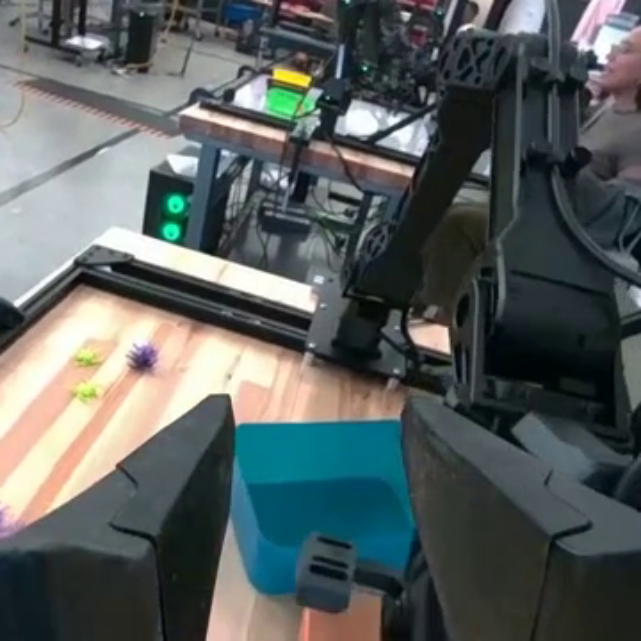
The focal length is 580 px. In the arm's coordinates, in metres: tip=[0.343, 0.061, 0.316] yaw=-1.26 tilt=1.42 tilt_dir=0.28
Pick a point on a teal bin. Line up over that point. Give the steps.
Teal bin: at (321, 499)
Where the gripper would land: below the picture
Error right in the picture: about 0.101 m
Error up in the picture: about 0.301 m
Picture right, in the arm's axes = (cos(yaw), sin(yaw)) = (cos(-1.26), sin(-1.26)) = (0.306, -0.952)
Picture up, in the arm's axes = (-sin(yaw), cos(yaw)) = (0.952, 0.306)
Move = error right * picture right + error up * picture up = 0.101 * (0.306, -0.952) + 0.301 * (0.952, 0.306) = (0.317, -0.004) m
New position = tip + move = (0.343, 0.061) + (0.317, -0.004) = (0.660, 0.057) m
Length of the move = sqrt(0.317^2 + (-0.004)^2) = 0.317 m
Lined up already (within 0.02 m)? 0.317 >= 0.02, so no
